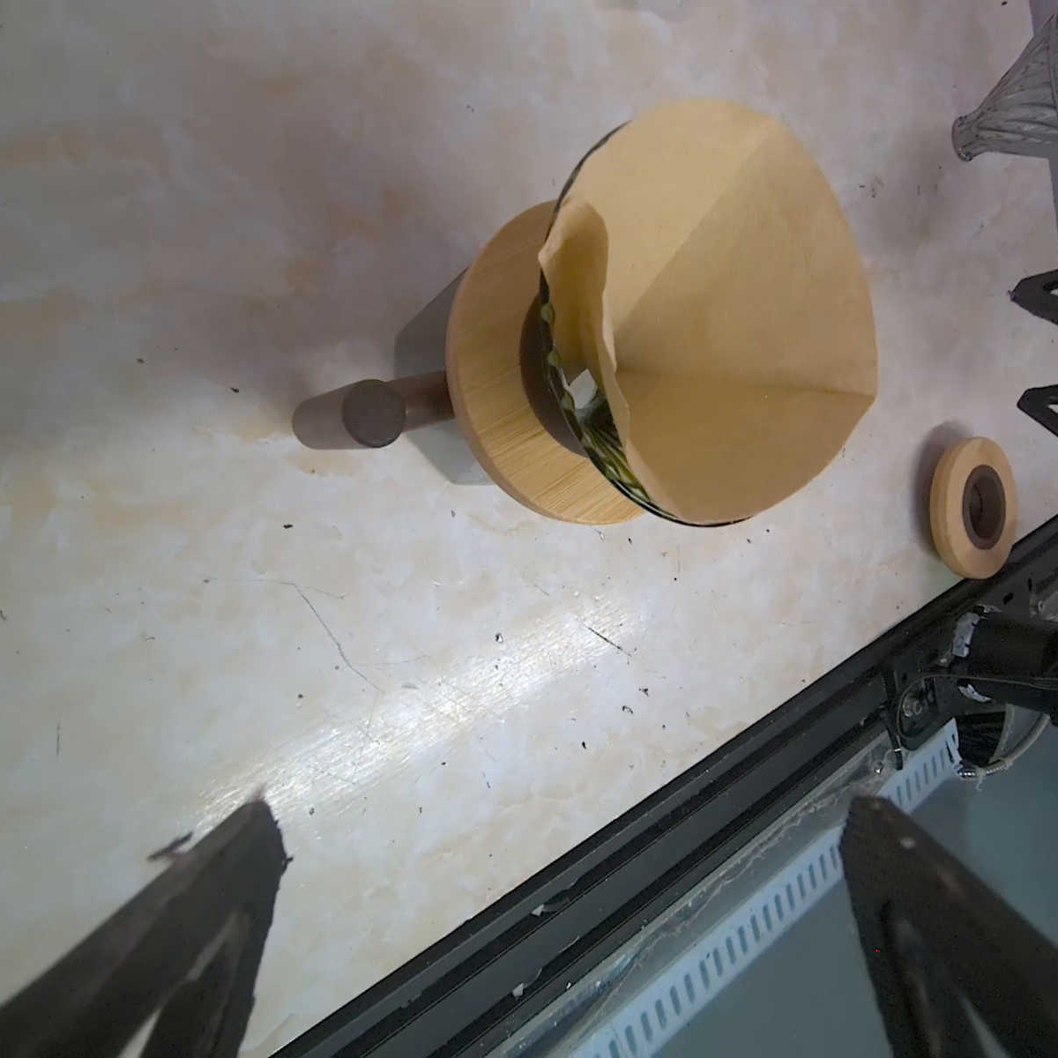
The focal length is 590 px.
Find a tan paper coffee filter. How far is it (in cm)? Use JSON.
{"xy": [699, 258], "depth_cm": 17.7}
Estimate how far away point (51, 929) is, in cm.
21.6
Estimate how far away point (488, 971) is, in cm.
29.5
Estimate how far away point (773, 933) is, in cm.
38.3
